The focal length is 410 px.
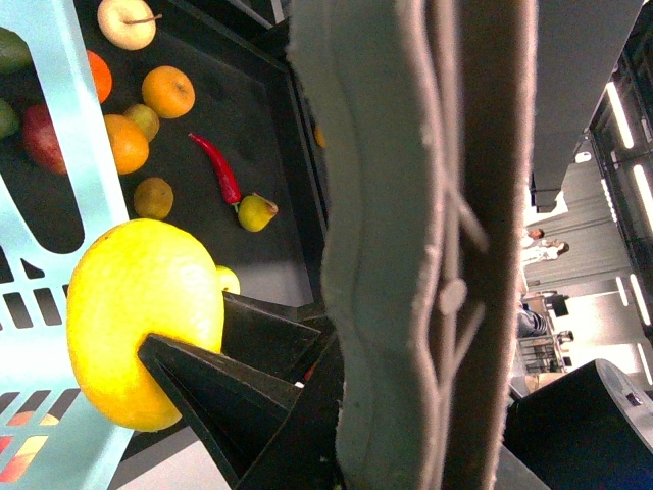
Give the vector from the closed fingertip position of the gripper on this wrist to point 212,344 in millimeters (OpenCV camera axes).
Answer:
(-46, 10, 32)

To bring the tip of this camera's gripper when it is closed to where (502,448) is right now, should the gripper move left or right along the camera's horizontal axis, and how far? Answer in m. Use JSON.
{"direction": "right", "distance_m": 0.021}

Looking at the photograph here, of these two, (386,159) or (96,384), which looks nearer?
(386,159)

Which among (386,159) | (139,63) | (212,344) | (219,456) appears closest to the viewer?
(386,159)

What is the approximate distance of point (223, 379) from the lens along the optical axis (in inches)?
4.04

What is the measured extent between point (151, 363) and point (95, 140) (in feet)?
0.449

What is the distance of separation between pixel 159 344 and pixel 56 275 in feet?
0.506

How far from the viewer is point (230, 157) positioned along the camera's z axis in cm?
82.3

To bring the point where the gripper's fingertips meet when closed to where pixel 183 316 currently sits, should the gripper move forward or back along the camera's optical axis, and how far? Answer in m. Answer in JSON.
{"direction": "forward", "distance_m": 0.026}

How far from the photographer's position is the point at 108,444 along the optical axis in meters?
0.180

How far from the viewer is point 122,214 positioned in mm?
202

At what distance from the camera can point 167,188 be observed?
605 millimetres

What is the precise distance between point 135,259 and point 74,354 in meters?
0.033

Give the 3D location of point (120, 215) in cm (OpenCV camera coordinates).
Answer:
(-10.2, -1.7, 20.2)

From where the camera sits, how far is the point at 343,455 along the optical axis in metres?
0.063

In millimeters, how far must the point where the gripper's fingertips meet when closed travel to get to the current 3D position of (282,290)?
774

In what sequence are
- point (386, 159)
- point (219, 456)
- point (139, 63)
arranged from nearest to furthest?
point (386, 159) → point (219, 456) → point (139, 63)

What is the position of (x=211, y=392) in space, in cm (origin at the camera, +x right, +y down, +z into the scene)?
(-3.0, 3.8, 10.6)

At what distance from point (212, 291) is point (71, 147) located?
0.410 feet

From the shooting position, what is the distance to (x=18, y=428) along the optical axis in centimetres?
19.4

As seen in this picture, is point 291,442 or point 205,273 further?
point 205,273

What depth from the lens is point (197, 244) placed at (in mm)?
149

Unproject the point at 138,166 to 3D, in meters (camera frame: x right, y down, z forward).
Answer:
(-0.263, -0.115, 0.569)

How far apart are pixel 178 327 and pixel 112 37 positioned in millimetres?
648

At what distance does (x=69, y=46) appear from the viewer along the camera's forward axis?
0.200 m
